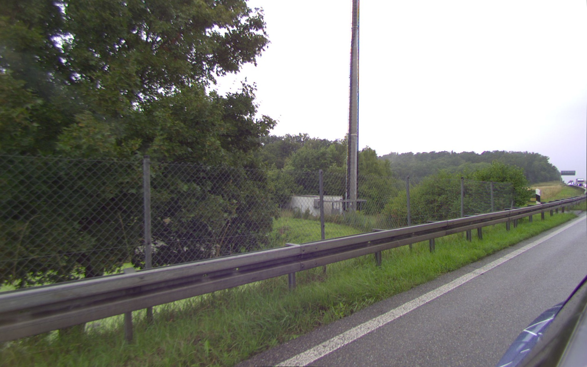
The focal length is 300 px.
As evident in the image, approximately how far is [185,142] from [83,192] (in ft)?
5.32

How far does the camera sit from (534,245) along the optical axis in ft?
24.2

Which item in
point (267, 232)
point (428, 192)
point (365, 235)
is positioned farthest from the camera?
point (267, 232)

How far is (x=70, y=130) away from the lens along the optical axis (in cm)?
315

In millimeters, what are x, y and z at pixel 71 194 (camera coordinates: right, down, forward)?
(-2923, 192, 4063)

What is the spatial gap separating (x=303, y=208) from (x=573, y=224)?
3178 cm

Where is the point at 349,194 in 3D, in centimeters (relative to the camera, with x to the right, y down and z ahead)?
(920, 214, 4668)

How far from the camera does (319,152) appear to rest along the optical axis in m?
52.5

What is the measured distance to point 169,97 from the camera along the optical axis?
14.7 ft

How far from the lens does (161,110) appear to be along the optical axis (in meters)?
3.94

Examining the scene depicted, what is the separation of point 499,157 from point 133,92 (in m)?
14.8

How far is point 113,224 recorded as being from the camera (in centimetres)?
389

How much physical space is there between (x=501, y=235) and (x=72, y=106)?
32.0 feet

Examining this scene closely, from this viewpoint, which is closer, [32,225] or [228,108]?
[32,225]

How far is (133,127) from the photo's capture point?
13.6 feet

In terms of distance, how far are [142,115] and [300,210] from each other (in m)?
33.0

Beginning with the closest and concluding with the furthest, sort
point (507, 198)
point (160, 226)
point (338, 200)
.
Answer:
point (160, 226), point (507, 198), point (338, 200)

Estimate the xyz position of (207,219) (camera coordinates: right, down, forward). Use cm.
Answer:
(-110, 51, 406)

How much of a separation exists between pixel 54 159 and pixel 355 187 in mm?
44943

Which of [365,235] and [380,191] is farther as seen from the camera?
[380,191]

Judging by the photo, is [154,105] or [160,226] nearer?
[154,105]

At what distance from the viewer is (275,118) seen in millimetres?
6965

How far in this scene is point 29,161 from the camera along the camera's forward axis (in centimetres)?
347
